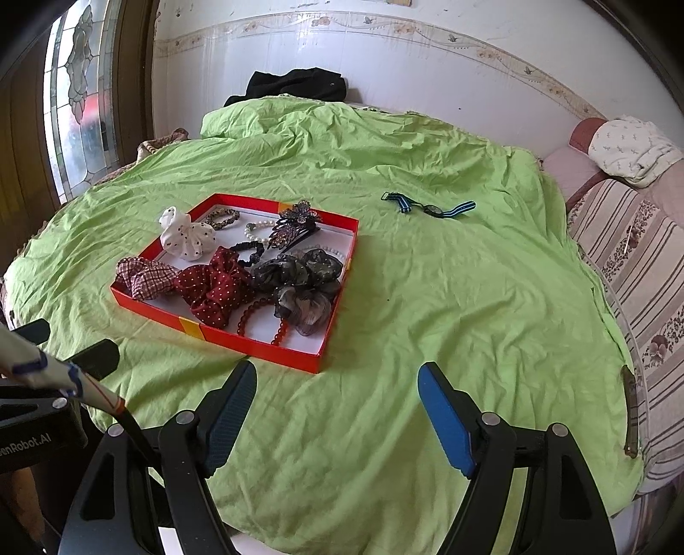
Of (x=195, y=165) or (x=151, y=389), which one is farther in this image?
(x=195, y=165)

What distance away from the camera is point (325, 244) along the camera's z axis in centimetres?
38.1

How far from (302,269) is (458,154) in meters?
0.58

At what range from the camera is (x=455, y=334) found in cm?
28.6

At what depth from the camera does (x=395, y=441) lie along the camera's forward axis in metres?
0.19

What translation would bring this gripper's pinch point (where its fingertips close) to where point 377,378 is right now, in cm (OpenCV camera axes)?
(3.7, 4.2, 10.8)

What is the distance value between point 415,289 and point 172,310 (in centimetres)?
30.5

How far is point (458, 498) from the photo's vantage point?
0.514 ft

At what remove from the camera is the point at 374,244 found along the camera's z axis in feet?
1.32

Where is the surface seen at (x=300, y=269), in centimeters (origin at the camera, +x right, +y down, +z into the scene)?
(-3.5, -2.5, 25.2)

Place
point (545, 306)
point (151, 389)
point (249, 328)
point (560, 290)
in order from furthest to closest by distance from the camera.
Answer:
point (560, 290) → point (545, 306) → point (249, 328) → point (151, 389)

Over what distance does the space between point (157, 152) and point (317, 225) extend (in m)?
0.59

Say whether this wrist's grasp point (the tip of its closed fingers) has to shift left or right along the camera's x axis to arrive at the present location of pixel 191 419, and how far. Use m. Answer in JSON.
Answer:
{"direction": "left", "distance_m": 0.047}

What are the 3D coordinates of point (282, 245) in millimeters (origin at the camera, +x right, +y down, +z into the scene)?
(-73, -67, 340)

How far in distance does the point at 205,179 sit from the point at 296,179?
0.690ft

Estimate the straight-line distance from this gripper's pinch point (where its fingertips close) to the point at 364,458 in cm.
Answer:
11.0

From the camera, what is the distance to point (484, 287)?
0.37 m

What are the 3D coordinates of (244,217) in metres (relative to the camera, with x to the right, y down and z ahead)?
(-0.155, -0.131, 0.407)

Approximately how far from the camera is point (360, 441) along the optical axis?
7.55 inches

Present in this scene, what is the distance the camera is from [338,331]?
0.894 ft

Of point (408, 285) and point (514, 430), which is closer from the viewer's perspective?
point (514, 430)

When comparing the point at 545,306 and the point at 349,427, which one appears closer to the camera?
the point at 349,427

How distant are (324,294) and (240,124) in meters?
0.69

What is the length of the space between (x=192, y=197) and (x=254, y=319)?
344 millimetres

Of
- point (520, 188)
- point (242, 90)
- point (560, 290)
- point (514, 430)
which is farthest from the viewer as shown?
point (242, 90)

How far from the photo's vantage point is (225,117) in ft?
2.04

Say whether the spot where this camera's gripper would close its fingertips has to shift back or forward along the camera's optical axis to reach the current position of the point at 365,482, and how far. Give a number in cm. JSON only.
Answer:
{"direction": "forward", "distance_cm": 3.7}
